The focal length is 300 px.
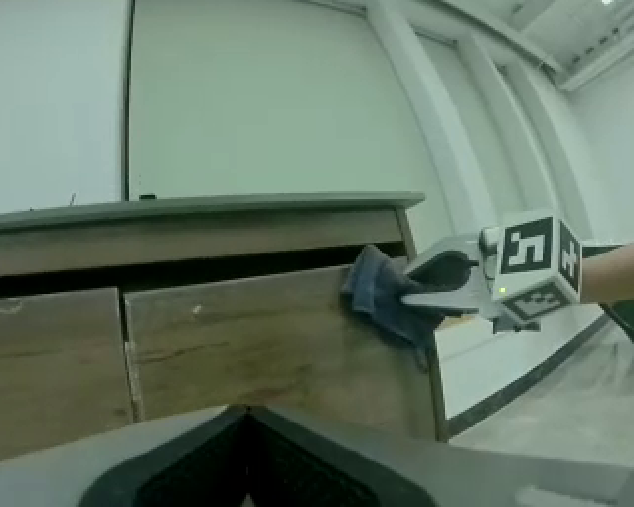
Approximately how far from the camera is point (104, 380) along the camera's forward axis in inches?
8.86

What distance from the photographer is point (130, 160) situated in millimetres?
921

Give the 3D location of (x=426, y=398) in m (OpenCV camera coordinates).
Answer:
(0.151, 0.189, 0.380)

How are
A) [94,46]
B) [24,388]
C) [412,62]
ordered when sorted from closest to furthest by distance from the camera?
1. [24,388]
2. [94,46]
3. [412,62]

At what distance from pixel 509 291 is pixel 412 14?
2.501 metres

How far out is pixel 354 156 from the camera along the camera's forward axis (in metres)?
1.377

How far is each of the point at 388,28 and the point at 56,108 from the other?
1882mm

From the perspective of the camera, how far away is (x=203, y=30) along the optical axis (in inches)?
47.29

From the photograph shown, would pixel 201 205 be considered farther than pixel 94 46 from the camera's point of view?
No

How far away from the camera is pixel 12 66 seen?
63.5 cm

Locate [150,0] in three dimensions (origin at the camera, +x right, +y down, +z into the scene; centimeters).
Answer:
(-77.0, -133.2, 111.8)

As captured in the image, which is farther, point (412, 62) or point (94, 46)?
point (412, 62)

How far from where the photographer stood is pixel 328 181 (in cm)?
127.6

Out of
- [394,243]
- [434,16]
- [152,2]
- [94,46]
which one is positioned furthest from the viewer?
[434,16]

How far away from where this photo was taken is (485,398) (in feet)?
4.047

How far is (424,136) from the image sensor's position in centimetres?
162.0

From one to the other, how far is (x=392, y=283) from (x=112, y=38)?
4.320ft

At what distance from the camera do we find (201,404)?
26.0cm

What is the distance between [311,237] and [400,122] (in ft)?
4.893

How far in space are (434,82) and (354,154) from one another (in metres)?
0.774

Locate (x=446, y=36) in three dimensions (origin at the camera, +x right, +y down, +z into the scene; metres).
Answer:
(1.130, -1.730, 2.165)

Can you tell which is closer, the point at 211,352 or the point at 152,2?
the point at 211,352

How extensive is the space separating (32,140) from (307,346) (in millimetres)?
1032
